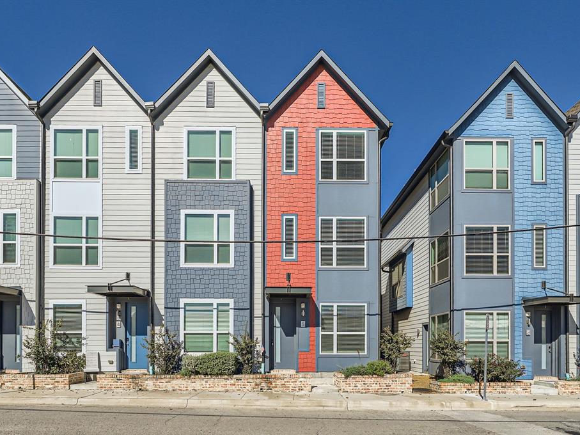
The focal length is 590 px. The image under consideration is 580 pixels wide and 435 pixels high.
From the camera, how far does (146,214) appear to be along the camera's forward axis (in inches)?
818

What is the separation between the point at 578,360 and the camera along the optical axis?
65.2ft

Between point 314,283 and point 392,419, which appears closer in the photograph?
point 392,419

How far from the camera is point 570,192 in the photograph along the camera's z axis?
67.8ft

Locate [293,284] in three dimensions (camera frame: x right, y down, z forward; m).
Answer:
(0.13, 2.35, 20.66)

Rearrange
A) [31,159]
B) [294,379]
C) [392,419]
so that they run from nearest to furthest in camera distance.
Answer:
[392,419] < [294,379] < [31,159]

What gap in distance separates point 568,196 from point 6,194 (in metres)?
19.6

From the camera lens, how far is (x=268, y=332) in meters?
20.5

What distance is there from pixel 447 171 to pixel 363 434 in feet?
37.4

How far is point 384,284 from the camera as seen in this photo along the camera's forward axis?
33.2 meters

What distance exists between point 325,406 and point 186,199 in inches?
341

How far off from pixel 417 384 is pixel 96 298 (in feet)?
37.3

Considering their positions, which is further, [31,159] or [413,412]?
[31,159]

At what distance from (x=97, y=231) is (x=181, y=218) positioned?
304cm

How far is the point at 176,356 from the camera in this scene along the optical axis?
1935 centimetres

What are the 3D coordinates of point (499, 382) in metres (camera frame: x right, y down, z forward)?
(6.43, 5.06, 18.07)

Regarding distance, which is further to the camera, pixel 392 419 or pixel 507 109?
pixel 507 109

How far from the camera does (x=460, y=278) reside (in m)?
20.2

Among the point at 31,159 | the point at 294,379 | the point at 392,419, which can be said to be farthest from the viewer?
the point at 31,159

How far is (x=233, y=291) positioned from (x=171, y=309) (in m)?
2.21

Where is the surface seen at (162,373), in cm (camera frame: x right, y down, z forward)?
(-410, 502, 1896)

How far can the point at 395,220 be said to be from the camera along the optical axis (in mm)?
31132

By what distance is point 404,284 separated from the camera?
88.6ft
